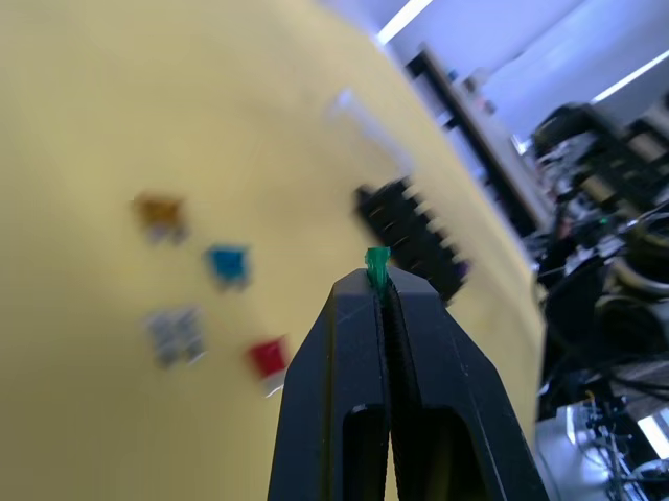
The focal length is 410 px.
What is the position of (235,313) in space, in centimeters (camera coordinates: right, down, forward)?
(-4.1, 2.8, 16.8)

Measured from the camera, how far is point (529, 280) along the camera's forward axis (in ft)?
1.757

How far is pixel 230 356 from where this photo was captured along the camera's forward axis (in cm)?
15.5

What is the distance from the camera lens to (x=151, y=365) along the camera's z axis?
131mm

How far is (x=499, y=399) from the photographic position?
0.062m

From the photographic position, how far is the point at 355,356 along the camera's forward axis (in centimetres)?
6.4

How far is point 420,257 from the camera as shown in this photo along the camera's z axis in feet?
0.921

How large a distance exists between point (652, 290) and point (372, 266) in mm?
388

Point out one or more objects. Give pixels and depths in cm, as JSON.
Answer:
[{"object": "teal fuse", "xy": [376, 260], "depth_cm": 9.5}]

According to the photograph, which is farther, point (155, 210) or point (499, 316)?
point (499, 316)

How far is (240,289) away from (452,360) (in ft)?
0.417

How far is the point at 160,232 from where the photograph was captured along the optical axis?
0.537ft

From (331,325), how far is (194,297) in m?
0.101

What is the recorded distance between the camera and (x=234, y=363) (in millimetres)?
154

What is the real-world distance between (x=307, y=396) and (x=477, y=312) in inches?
12.36

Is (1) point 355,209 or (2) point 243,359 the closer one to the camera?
(2) point 243,359

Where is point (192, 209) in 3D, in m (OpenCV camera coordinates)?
(-0.063, -0.016, 0.182)

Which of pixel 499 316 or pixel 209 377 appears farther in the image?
pixel 499 316
